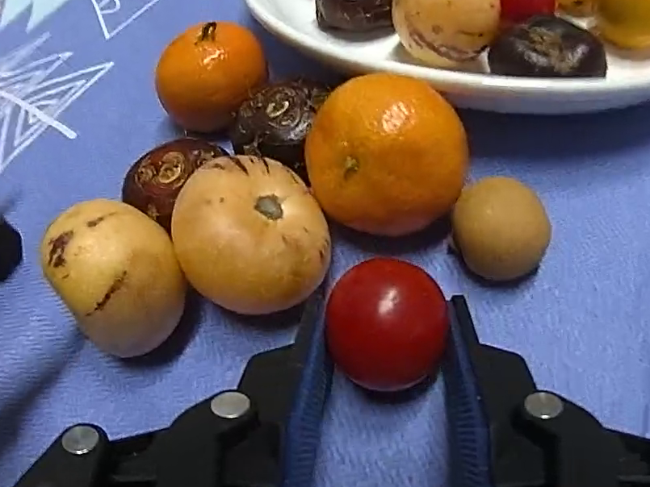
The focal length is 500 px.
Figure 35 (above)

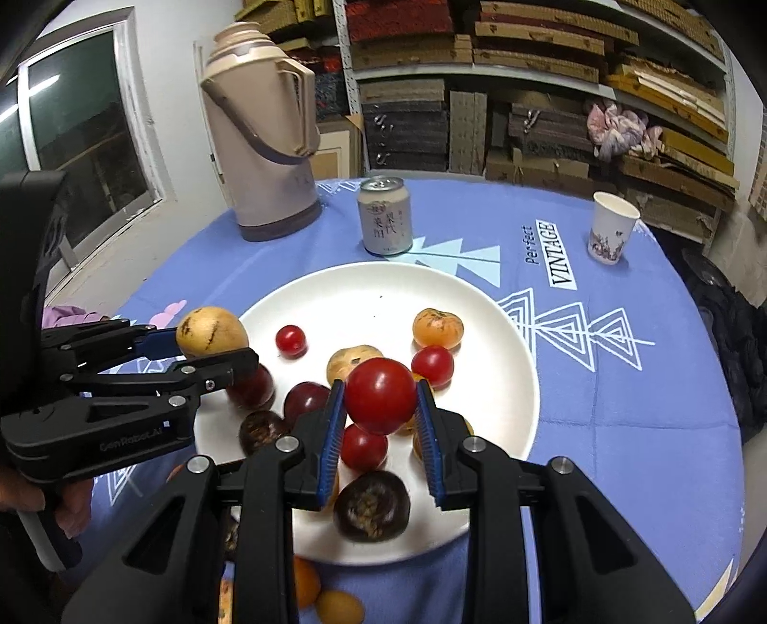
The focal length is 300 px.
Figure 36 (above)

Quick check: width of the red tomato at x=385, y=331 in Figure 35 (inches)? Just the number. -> 1.1
